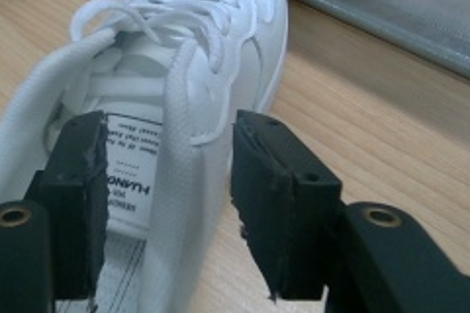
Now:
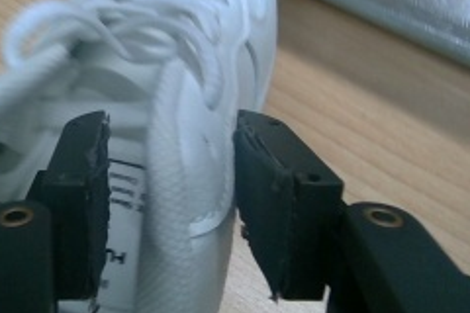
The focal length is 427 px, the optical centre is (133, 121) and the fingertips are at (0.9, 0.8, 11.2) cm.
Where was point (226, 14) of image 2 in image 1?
[236, 15]
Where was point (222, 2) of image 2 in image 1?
[234, 6]
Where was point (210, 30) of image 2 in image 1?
[221, 24]
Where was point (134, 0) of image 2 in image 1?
[165, 3]
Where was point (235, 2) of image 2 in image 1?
[246, 7]
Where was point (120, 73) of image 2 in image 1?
[151, 57]
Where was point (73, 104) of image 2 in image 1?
[116, 80]
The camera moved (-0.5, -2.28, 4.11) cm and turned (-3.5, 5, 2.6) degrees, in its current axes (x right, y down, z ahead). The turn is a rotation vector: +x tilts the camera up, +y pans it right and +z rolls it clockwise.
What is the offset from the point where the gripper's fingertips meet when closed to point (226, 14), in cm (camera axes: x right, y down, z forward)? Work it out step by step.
Match in image 1: (236, 15)
Lens distortion: small
With the camera's turn undone = (236, 15) rotated by (3.5, -5, -2.6) degrees = (193, -15)
Disparity in x = 193 − 226 = -33 px
Pixels from centre = 193 − 133 = 60 px
Depth = (focal length × move right − pixels from centre × move ahead) ÷ disparity = (427 × (-0.5) − 60 × 4.11) ÷ (-33) = (-213.5 − 246.6) ÷ (-33) = -460.1 ÷ (-33) = 13.9 cm
Right of the camera = (x − centre x) × depth ÷ focal length = (226 − 133) × 13.9 ÷ 427 = 3.0 cm
Down from the camera = (y − centre y) × depth ÷ focal length = (14 − 121) × 13.9 ÷ 427 = -3.5 cm
Offset = (right, down, depth) − fingertips = (3.0, -3.5, 13.9) − (0.9, 0.8, 11.2) = (2.1, -4.3, 2.7) cm
Would the fingertips close on that exact spot? no
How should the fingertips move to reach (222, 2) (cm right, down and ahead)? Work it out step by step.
Match in image 1: (234, 6)
Lens distortion: small
With the camera's turn undone = (234, 6) rotated by (3.5, -5, -2.6) degrees = (191, -24)
Disparity in x = 191 − 222 = -31 px
Pixels from centre = 191 − 133 = 58 px
Depth = (focal length × move right − pixels from centre × move ahead) ÷ disparity = (427 × (-0.5) − 58 × 4.11) ÷ (-31) = (-213.5 − 238.38) ÷ (-31) = -451.88 ÷ (-31) = 14.6 cm
Right of the camera = (x − centre x) × depth ÷ focal length = (222 − 133) × 14.6 ÷ 427 = 3.0 cm
Down from the camera = (y − centre y) × depth ÷ focal length = (2 − 121) × 14.6 ÷ 427 = -4.1 cm
Offset = (right, down, depth) − fingertips = (3.0, -4.1, 14.6) − (0.9, 0.8, 11.2) = (2.1, -4.9, 3.4) cm
Would the fingertips close on that exact spot? no
